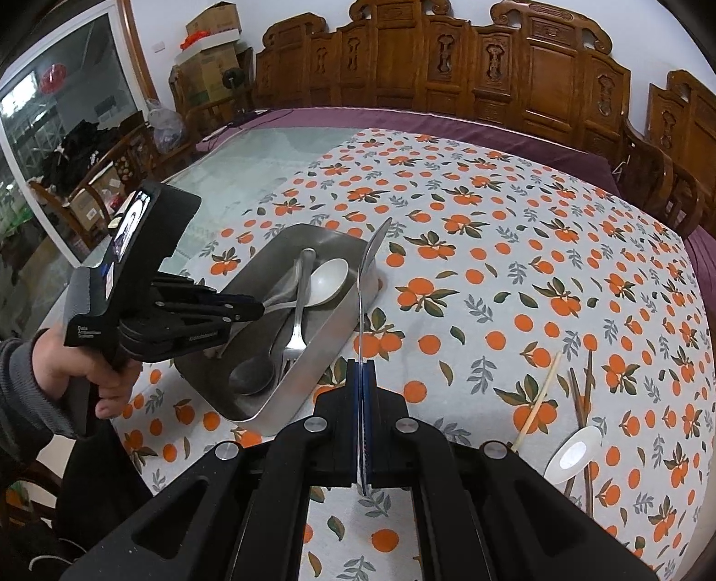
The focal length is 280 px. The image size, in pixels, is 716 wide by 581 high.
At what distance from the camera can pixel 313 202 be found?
0.440 metres

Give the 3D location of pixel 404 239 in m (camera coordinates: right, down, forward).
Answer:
(0.060, -0.065, 0.354)

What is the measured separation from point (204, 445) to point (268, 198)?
0.409m

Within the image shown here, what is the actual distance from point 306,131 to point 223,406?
744 millimetres

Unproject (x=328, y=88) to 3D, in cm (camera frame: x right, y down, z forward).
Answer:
(-16.5, -111.5, 126.2)

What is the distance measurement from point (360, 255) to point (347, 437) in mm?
222

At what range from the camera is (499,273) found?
299 millimetres

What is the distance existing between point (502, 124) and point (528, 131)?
4.52 inches

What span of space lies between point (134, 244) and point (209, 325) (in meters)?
0.078

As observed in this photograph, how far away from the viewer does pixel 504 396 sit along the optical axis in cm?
21.2

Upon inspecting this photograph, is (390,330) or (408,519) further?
(390,330)

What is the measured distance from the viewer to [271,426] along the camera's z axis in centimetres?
20.5

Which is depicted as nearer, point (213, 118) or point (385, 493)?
point (385, 493)

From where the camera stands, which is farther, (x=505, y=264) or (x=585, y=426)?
(x=505, y=264)

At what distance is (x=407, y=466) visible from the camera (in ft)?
0.220

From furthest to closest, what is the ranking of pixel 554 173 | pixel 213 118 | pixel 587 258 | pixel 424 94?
pixel 213 118, pixel 424 94, pixel 554 173, pixel 587 258

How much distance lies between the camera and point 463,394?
0.221 m

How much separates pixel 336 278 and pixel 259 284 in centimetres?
9.1

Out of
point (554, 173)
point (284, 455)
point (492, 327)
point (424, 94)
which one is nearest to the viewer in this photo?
point (284, 455)

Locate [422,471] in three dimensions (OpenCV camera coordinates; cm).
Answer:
(1.6, 4.5, 5.9)

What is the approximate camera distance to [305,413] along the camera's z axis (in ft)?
0.750

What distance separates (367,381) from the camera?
0.349ft

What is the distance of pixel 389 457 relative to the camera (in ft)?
0.229
